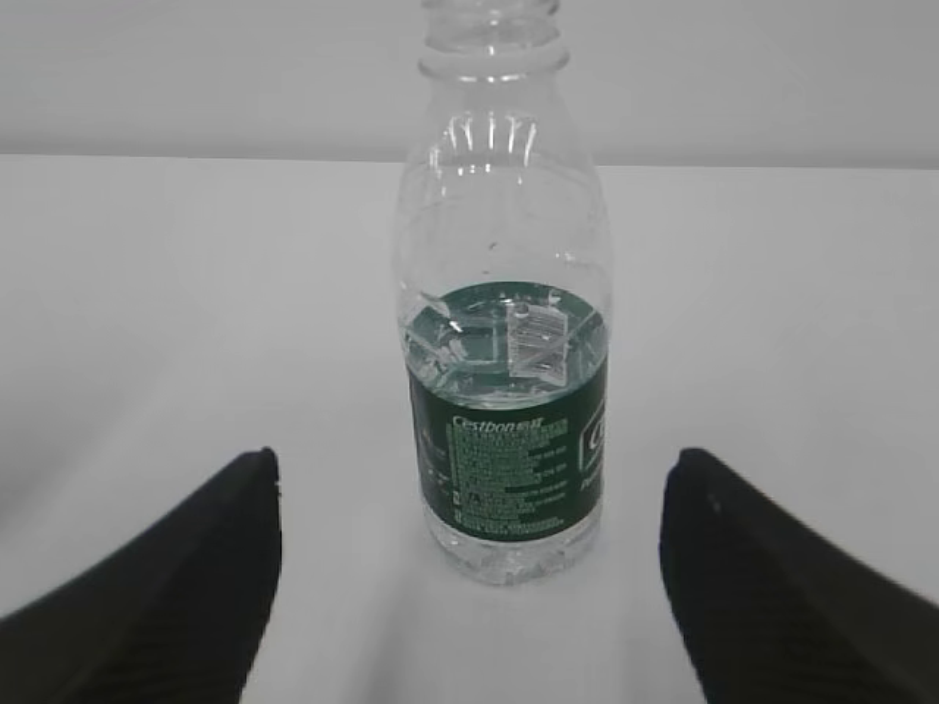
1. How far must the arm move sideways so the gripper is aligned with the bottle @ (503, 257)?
right 1.1 centimetres
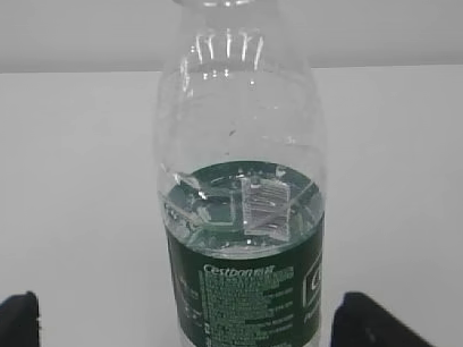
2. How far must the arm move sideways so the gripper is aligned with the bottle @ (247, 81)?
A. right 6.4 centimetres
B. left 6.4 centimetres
A
